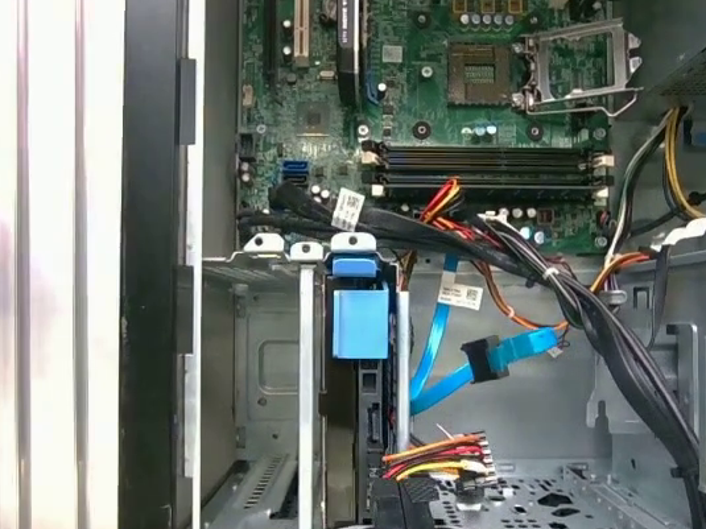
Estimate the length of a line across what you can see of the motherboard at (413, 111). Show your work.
Real size ~ 24.1 cm
Edge pixels: (240, 107), (607, 117)
Apparent size = sqrt((607 - 240)**2 + (117 - 107)**2) = 367 px
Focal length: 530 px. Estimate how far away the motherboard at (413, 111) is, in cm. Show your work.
Distance from the camera = focal length * real size / apparent size = 530 * 24.1 / 367 = 34.8 cm
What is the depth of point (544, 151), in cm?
33.7
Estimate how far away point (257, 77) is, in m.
0.342
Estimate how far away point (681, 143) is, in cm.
35.7
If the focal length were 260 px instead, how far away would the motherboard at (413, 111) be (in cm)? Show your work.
Distance from the camera = focal length * real size / apparent size = 260 * 24.1 / 367 = 17.1 cm
